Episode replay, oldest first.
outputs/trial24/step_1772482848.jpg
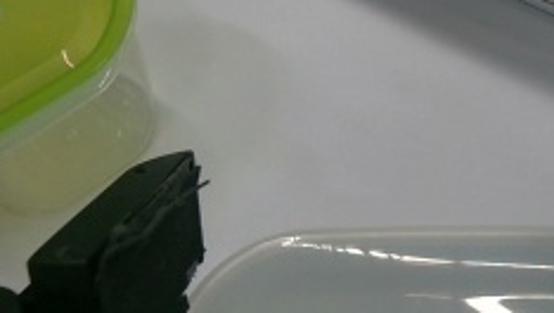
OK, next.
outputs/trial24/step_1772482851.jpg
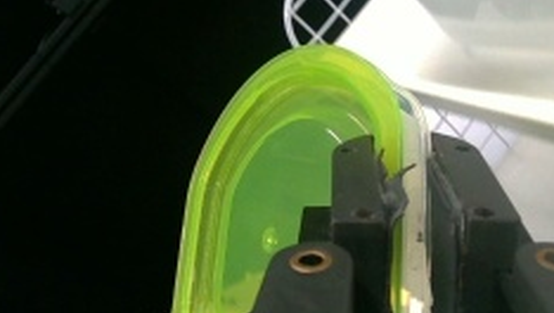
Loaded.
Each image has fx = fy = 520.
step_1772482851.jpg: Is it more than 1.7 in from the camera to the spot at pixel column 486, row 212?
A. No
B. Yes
B. Yes

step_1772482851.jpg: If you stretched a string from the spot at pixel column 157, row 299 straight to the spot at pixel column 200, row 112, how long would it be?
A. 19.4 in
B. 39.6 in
A. 19.4 in

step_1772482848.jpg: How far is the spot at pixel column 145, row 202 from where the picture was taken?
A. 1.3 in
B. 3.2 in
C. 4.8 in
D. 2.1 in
B. 3.2 in

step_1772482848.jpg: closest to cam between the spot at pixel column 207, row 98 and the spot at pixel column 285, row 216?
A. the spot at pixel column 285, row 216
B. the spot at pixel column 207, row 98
A. the spot at pixel column 285, row 216

